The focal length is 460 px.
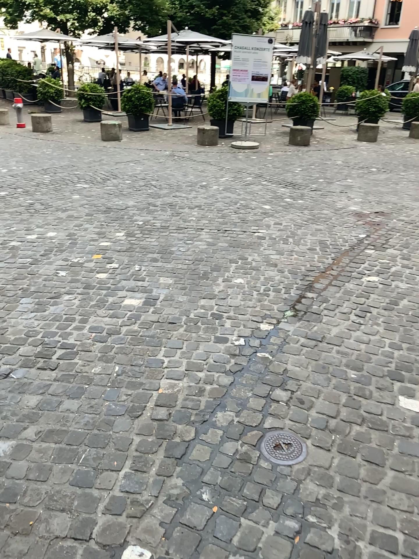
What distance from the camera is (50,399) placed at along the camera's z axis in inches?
90.2

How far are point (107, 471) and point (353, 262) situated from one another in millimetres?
2987

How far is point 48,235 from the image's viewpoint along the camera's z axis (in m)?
4.68

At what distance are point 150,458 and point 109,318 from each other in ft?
4.29

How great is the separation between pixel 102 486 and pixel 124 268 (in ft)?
7.59

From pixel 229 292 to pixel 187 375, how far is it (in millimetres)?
1111

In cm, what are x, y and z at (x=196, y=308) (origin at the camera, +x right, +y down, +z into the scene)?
(-9, 24, 327)

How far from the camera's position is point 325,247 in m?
4.48

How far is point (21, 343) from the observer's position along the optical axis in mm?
2809

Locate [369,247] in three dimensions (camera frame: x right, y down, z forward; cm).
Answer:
(154, -26, 448)

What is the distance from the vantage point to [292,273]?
3916 millimetres

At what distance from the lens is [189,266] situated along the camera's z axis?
3992 mm

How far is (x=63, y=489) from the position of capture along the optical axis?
1.78 metres

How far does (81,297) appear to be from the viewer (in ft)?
11.1

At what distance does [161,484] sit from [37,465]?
0.52m

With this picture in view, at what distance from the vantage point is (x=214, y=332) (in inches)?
117

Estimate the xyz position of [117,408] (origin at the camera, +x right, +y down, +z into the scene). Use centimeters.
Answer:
(-44, 65, 224)
